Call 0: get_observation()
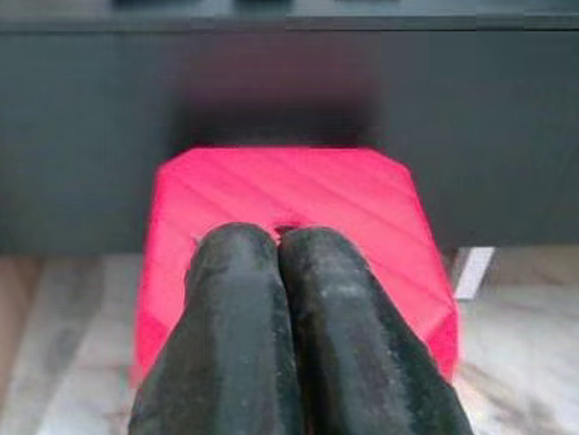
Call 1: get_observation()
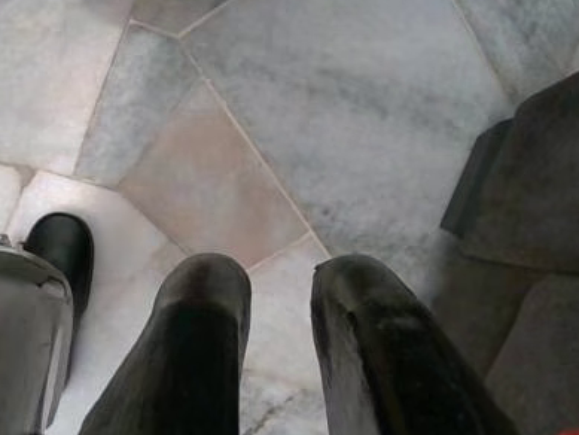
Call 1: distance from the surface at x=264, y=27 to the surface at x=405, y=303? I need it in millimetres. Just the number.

615

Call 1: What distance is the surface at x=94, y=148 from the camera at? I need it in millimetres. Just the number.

616

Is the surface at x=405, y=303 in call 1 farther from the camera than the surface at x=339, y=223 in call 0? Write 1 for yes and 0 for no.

0

